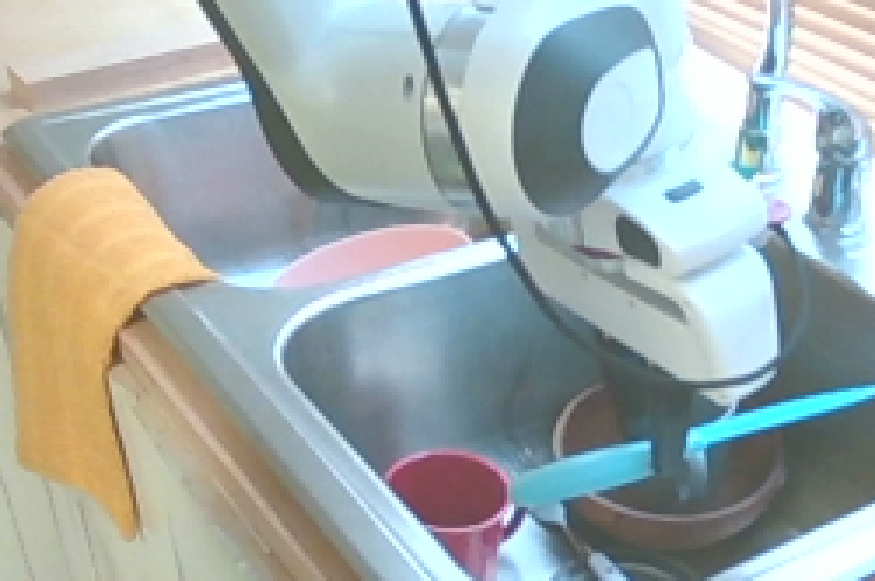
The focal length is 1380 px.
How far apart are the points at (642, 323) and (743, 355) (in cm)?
7.3
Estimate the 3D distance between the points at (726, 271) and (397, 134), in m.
0.18
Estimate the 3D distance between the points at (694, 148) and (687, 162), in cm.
1.0
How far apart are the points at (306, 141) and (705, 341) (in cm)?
21.7
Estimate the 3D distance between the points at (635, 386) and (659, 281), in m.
0.13
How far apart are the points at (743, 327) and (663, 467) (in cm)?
15.7
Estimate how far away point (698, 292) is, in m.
0.68
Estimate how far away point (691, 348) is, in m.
0.72
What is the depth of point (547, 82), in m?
0.58
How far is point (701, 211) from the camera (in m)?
0.68
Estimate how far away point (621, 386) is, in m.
0.83
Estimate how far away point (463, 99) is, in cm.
58.7
